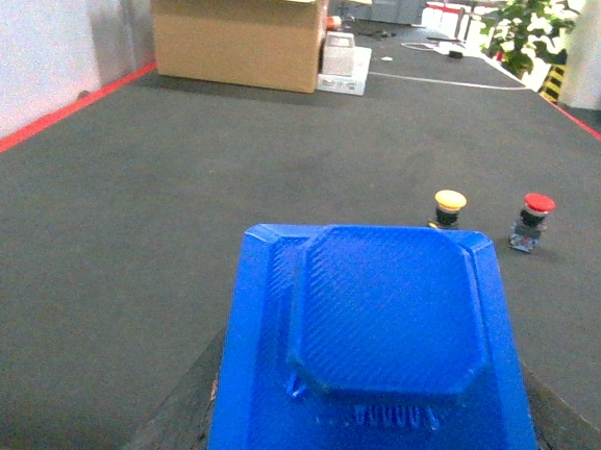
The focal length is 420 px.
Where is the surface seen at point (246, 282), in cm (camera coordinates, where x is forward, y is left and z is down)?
(7.2, 0.9, 1.0)

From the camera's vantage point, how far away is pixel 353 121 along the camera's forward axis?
1.045m

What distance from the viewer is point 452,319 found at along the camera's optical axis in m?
0.065

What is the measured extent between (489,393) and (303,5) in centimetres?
118.5

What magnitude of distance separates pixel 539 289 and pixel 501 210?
20.8 cm

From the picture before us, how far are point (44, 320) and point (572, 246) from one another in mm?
701

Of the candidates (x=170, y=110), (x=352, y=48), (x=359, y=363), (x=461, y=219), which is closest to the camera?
(x=359, y=363)

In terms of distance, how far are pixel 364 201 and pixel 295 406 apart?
647 mm

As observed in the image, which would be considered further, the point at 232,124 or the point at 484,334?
the point at 232,124

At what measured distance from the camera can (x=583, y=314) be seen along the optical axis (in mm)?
493

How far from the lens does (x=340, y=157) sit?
846 mm

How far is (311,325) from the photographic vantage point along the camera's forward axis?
0.205 ft

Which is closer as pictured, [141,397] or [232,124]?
[141,397]

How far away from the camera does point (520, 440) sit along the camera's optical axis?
0.060 m

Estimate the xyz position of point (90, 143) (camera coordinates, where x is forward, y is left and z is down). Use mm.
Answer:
(825, 404, -157)

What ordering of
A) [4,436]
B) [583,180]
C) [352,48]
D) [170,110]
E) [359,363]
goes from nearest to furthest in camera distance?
[359,363] → [4,436] → [583,180] → [170,110] → [352,48]

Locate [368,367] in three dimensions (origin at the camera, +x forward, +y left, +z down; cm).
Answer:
(6.1, -1.0, 2.1)

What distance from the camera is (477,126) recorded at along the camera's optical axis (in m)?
1.089

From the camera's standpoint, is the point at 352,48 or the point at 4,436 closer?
the point at 4,436

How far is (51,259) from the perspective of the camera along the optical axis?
0.525 metres

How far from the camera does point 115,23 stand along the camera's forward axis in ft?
3.833

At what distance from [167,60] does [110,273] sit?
0.885m
